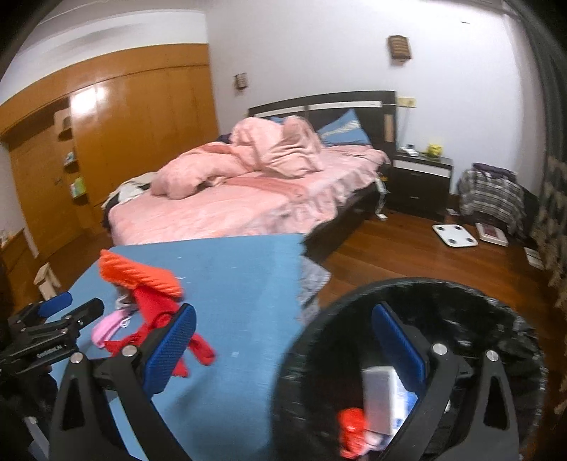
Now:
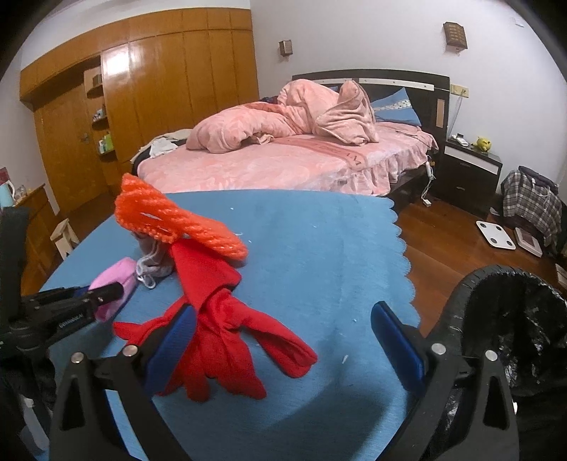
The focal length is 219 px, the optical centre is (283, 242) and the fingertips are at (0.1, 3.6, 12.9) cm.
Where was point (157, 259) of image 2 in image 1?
[129, 299]
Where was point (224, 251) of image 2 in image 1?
[167, 292]
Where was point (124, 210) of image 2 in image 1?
[104, 271]
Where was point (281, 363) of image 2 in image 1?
[199, 357]
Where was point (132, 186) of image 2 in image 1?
[108, 258]
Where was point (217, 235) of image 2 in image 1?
[162, 282]
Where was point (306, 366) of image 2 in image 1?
[211, 357]
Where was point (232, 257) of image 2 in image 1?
[173, 295]
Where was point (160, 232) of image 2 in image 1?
[127, 282]
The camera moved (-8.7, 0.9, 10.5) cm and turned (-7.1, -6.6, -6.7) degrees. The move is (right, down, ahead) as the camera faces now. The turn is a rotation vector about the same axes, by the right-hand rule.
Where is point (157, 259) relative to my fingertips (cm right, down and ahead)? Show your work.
Match in image 1: (129, 299)
Lens distortion: too large to triangulate
Depth ~ 19.8 cm
Right of the camera ~ -13.0 cm
Down from the camera ~ 1.8 cm
Offset = (right, down, depth) - fingertips = (-13.0, 1.8, 19.8) - (0.1, 3.6, 12.9) = (-13.1, -1.8, 6.9) cm
Is that point where the fingertips would close? no
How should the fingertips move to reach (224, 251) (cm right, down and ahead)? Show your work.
Match in image 1: (167, 292)
Lens distortion: too large to triangulate
Depth ~ 21.0 cm
Right of the camera = (x - centre x) * depth / focal length = (224 - 283) * 21.0 / 219 = -5.7 cm
Down from the camera = (y - centre y) * depth / focal length = (251 - 242) * 21.0 / 219 = 0.9 cm
Offset = (right, down, depth) - fingertips = (-5.7, 0.9, 21.0) - (0.1, 3.6, 12.9) = (-5.8, -2.7, 8.1) cm
Is that point where the fingertips would close? no
